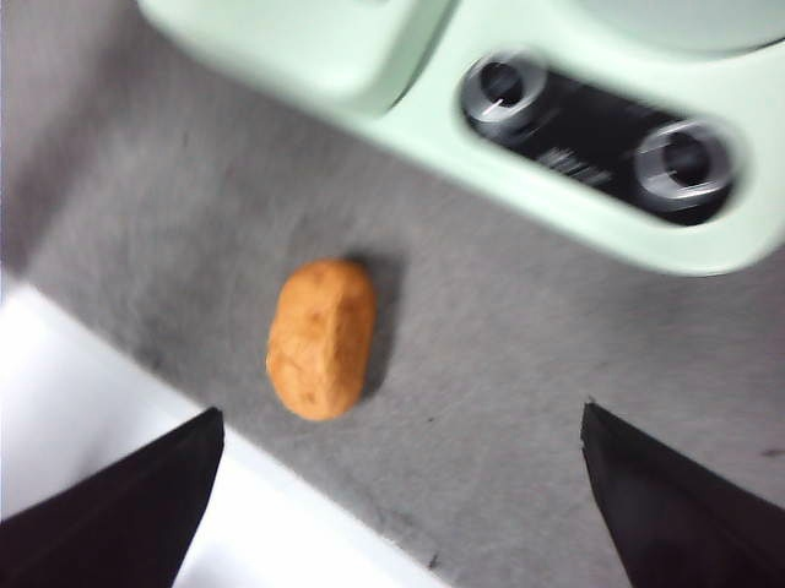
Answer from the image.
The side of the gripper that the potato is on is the left.
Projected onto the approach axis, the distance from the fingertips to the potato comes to 163 mm.
